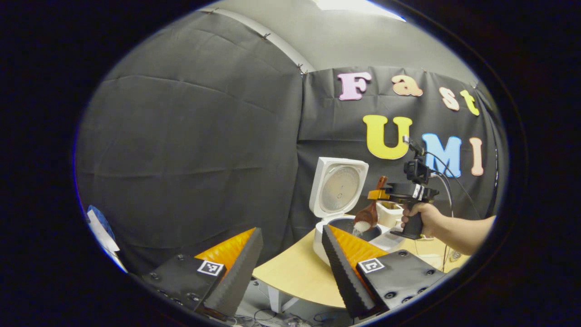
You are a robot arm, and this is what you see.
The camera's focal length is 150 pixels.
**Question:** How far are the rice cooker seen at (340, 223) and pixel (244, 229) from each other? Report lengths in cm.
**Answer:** Around 56.1 cm

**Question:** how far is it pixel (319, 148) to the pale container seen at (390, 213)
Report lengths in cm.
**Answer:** Around 72.2 cm

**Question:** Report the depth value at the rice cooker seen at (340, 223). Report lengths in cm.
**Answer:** Around 55.8 cm

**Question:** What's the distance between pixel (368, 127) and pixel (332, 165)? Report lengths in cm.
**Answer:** Around 64.1 cm

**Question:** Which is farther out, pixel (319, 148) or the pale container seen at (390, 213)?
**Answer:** Pixel (319, 148)

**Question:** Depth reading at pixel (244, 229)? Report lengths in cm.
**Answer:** Around 76.9 cm

